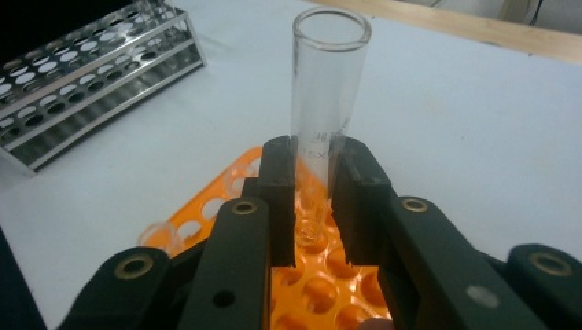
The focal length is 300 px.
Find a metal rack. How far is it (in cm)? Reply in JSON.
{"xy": [133, 65], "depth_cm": 34.7}
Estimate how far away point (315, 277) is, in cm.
16.4
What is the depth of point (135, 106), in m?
0.370
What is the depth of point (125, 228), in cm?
25.9
